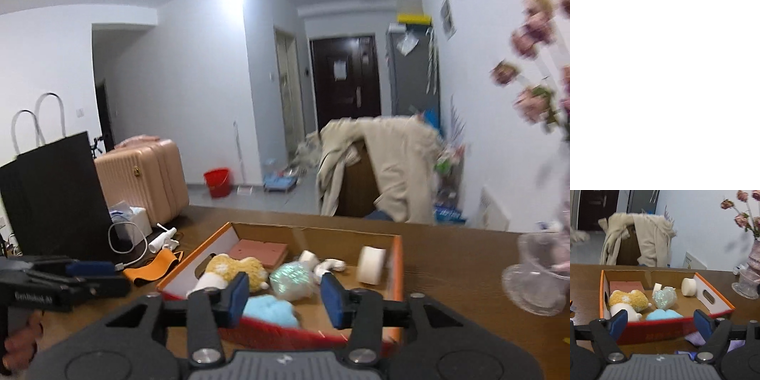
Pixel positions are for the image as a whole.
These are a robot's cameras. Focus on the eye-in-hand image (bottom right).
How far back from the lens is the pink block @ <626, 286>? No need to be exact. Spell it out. eighteen inches
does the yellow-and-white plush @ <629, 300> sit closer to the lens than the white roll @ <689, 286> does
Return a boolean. true
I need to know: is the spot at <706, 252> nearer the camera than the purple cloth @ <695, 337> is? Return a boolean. false
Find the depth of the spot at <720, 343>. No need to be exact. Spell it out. three inches
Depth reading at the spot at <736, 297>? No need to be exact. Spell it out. twenty-three inches
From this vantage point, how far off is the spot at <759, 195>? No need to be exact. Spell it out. nineteen inches
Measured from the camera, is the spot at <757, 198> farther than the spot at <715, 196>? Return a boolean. false
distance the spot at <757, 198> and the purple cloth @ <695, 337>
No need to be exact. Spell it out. twenty-five inches
